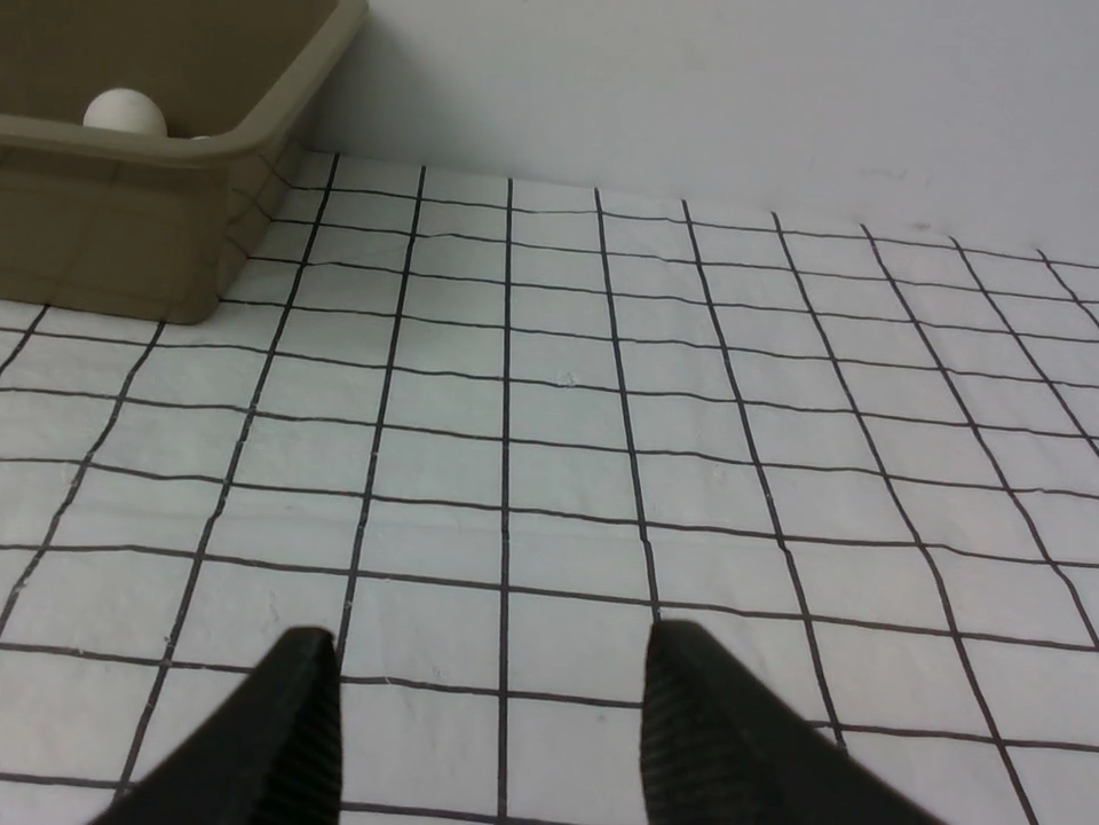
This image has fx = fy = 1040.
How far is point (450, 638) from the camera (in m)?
0.31
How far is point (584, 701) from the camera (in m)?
0.30
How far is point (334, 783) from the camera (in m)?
0.11
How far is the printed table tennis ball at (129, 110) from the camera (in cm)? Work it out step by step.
Real size ~ 3.5 cm
Opposite edges: (89, 105), (162, 115)
Apparent size = sqrt((162 - 89)**2 + (115 - 105)**2) = 74 px
Distance = focal length * real size / apparent size = 1040 * 3.5 / 74 = 49.2 cm
